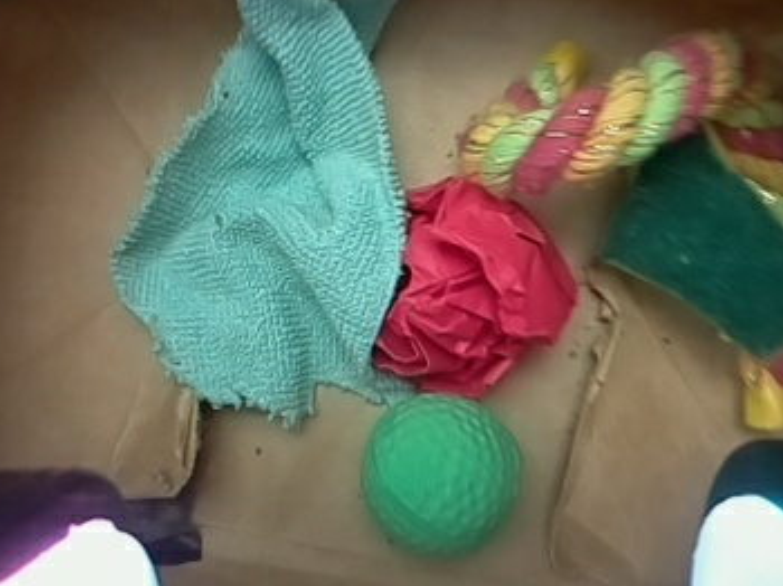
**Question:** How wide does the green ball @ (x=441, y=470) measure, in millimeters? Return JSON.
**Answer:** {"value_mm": 38}

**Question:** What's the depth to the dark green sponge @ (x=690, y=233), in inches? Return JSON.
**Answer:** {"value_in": 6.7}

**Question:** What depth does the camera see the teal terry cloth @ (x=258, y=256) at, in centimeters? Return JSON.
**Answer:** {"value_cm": 19.5}

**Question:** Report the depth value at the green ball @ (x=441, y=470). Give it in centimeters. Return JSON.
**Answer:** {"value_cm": 17.2}

